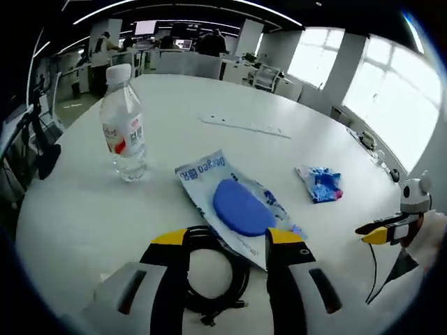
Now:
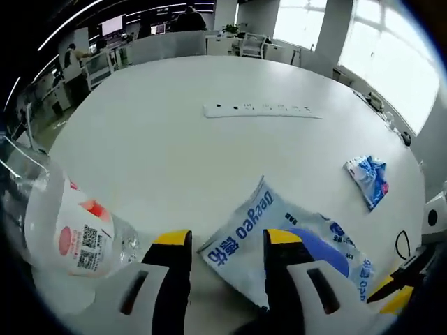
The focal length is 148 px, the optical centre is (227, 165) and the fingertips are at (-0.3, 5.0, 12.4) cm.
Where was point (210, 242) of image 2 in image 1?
[183, 168]
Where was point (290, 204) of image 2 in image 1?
[235, 169]
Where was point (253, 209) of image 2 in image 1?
[210, 161]
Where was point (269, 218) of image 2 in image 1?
[220, 171]
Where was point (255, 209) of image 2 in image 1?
[211, 161]
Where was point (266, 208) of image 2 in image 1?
[219, 165]
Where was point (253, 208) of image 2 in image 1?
[211, 160]
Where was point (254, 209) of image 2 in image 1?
[211, 161]
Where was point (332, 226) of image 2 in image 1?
[267, 193]
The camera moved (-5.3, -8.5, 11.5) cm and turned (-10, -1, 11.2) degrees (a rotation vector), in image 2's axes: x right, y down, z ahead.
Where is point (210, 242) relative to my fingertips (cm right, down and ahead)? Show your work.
In image 1: (183, 168)
Lens distortion: too large to triangulate
Depth by eye ≈ 10.8 cm
Right of the camera ≈ -1.4 cm
Down from the camera ≈ 6.3 cm
From the fingertips = (right, down, depth) - fingertips = (-1.4, 6.3, 10.8) - (-0.3, 5.0, 12.4) = (-1.1, 1.3, -1.6) cm
Between the fingers? maybe
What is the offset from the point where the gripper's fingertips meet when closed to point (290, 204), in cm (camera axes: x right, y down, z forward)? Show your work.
In image 1: (235, 169)
Lens distortion: small
With the camera's turn undone = (235, 169) rotated by (10, 1, -11.2) degrees = (236, 141)
Disparity in y = 141 - 204 = -63 px
Pixels from centre = 141 - 165 = -24 px
Depth = (focal length · move down - pixels from centre · move ahead) / disparity = (148 · (-8.5) - (-24) · 11.5) / (-63) = (-1258 - (-276)) / (-63) = -982 / (-63) = 15.6 cm
Right of the camera ≈ 7.2 cm
Down from the camera ≈ 4.5 cm
From the fingertips = (right, down, depth) - fingertips = (7.2, 4.5, 15.6) - (-0.3, 5.0, 12.4) = (7.5, -0.5, 3.2) cm
Between the fingers? no
